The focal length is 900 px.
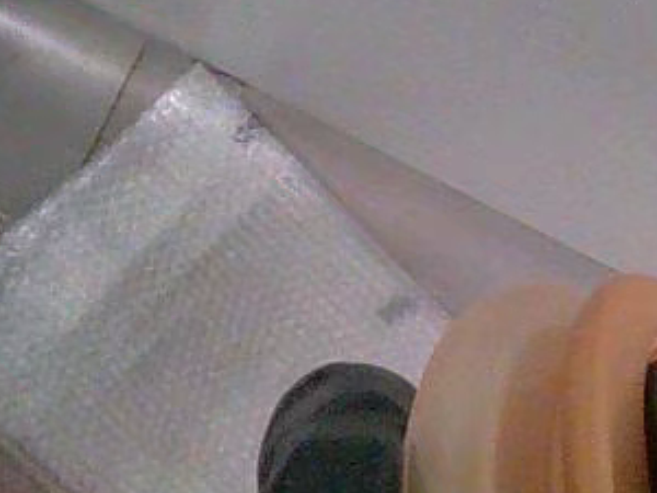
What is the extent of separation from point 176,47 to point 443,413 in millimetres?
650

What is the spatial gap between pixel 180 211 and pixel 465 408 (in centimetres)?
60.9

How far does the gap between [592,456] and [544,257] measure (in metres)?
0.611

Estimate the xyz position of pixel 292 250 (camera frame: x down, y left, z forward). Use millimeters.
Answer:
(5, 25, 661)

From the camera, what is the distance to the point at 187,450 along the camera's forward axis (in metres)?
0.646

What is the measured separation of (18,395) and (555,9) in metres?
0.518

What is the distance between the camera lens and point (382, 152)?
2.219 feet

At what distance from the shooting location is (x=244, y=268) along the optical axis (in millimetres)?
661

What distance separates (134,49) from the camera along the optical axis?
0.703 m

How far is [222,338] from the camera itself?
653 mm

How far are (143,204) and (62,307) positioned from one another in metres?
0.093

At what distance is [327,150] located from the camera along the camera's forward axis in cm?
67.9

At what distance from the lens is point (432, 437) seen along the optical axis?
74mm

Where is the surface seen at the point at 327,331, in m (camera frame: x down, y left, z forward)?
(0.063, 0.000, 0.651)

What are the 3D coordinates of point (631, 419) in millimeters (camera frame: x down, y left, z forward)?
(15, -26, 75)

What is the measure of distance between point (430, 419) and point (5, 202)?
66.4cm

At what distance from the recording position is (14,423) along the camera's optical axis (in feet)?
2.184

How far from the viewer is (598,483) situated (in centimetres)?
6.6
